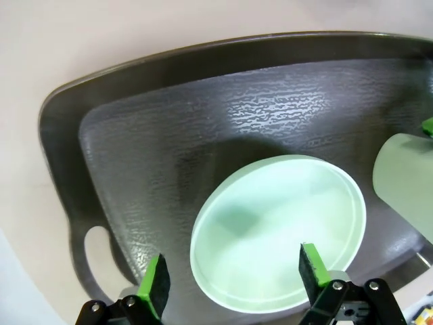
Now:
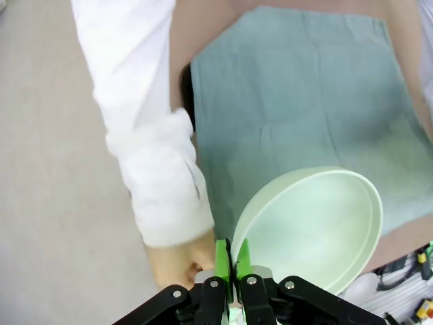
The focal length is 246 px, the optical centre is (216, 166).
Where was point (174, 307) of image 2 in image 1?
on the gripper
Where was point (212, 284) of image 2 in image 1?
on the gripper
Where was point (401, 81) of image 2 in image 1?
out of view
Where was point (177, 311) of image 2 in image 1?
on the gripper
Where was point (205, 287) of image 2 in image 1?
on the gripper
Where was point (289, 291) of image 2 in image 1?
on the gripper
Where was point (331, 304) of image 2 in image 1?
on the gripper
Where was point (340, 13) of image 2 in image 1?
out of view
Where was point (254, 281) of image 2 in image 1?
on the gripper
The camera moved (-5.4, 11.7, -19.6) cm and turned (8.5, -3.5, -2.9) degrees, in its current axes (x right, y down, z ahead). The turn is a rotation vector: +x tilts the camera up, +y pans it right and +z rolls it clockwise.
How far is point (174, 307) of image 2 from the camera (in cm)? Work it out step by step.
Match in image 1: it moves with the camera, so can't triangulate
Depth ≈ 8.9 cm
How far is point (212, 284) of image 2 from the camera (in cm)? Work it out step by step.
Match in image 1: it moves with the camera, so can't triangulate
Depth ≈ 9.9 cm
